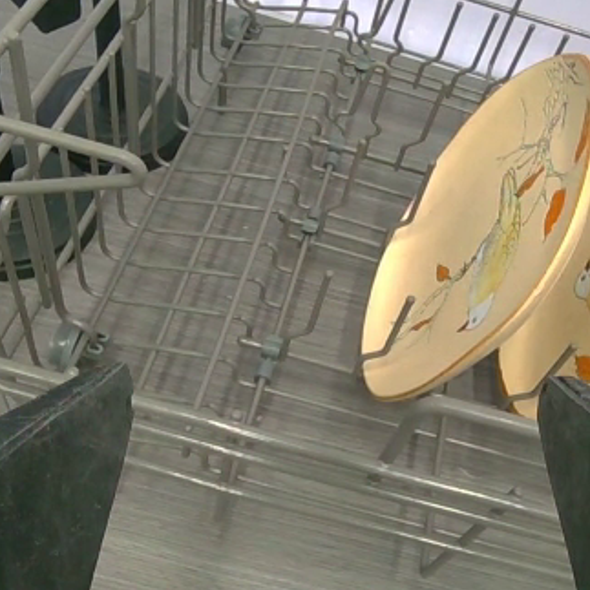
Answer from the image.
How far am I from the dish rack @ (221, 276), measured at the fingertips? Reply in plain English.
About 0.340 m.
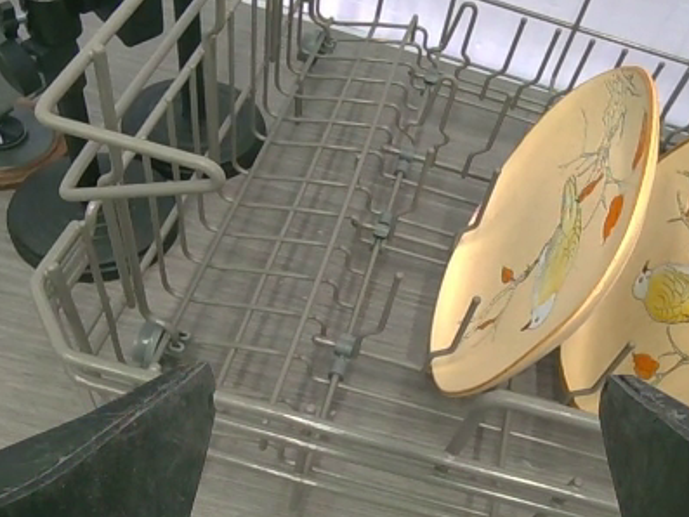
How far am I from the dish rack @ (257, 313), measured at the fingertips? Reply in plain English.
About 0.328 m.
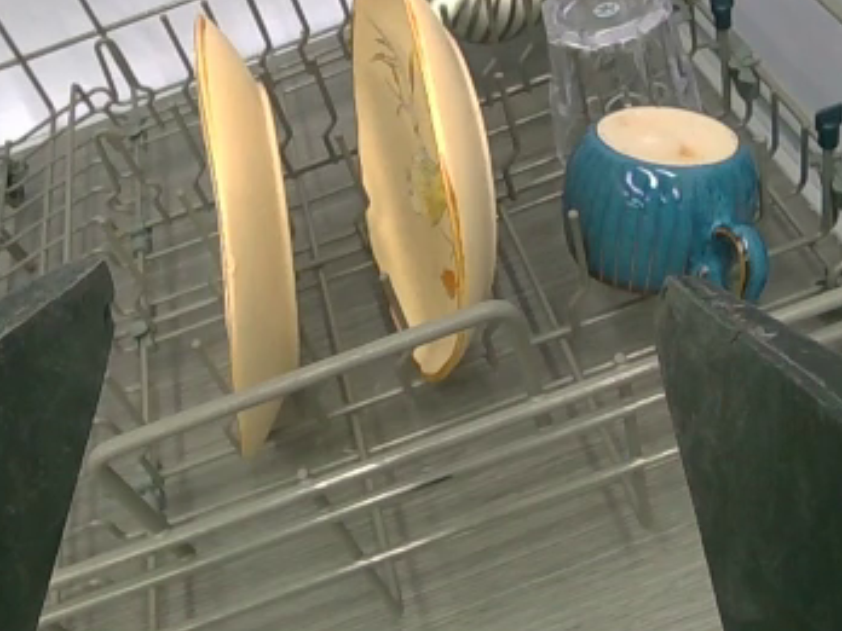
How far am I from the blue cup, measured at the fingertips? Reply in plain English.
About 0.274 m.
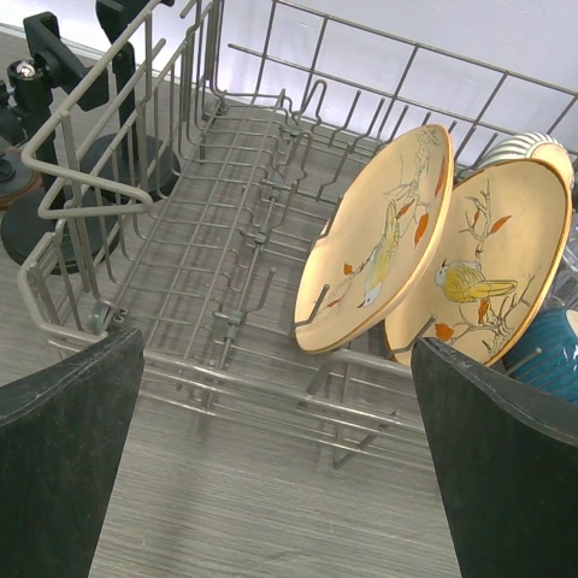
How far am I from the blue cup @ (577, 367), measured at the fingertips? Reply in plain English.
About 0.313 m.
